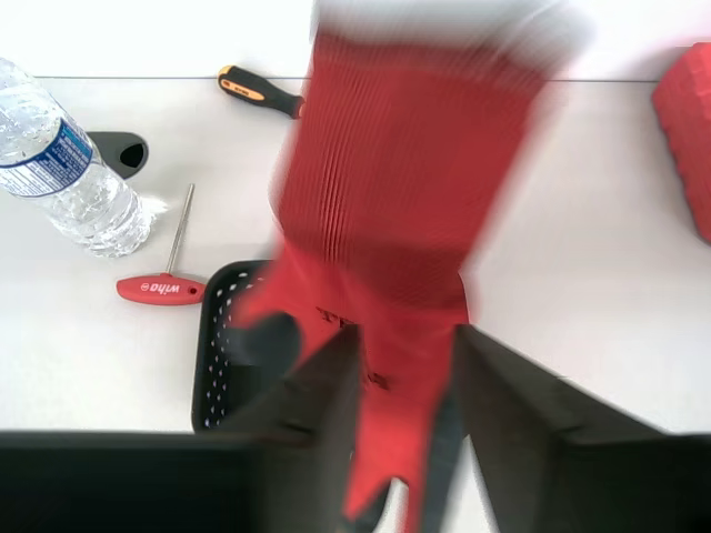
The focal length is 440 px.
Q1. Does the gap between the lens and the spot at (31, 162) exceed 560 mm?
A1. Nope.

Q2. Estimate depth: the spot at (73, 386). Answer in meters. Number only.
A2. 0.354

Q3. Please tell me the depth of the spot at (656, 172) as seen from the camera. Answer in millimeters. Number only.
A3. 444

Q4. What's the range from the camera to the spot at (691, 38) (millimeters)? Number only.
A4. 438

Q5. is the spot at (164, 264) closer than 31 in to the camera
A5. Yep.

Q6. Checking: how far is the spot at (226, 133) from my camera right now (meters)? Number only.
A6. 0.454

